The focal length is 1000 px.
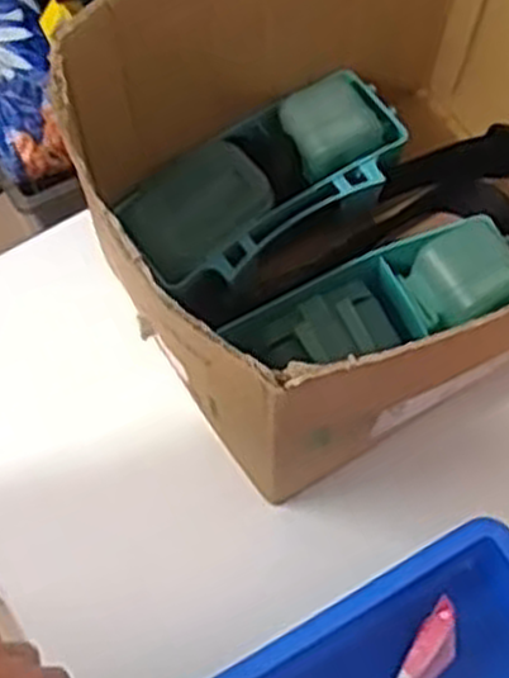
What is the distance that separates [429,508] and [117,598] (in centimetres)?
24.0

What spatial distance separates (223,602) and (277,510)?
76mm

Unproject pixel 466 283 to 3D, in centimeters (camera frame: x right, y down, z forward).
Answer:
(15.4, -4.0, 71.7)

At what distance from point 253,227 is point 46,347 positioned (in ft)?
0.666

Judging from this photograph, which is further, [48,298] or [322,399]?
[48,298]

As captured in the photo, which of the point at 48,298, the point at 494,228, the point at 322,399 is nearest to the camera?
the point at 322,399

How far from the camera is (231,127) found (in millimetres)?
773

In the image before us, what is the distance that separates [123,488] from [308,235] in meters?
0.246

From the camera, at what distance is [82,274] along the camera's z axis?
822 millimetres

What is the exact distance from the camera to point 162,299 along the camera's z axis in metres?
0.510

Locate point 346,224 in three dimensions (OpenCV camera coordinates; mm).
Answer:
(75, -93, 812)

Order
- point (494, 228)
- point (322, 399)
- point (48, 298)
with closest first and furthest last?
1. point (322, 399)
2. point (494, 228)
3. point (48, 298)

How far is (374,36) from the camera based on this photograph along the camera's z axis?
0.774 m

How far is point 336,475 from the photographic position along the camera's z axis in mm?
757

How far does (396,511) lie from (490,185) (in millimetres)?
275

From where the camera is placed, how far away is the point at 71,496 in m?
0.759

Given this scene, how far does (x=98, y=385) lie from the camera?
0.805m

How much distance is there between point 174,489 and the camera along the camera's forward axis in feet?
2.472

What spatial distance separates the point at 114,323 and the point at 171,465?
132mm

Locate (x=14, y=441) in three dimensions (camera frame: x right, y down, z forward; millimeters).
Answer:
(-186, 79, 791)

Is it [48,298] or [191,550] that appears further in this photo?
[48,298]

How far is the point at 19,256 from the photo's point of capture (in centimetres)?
82.3

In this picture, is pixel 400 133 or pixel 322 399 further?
pixel 400 133
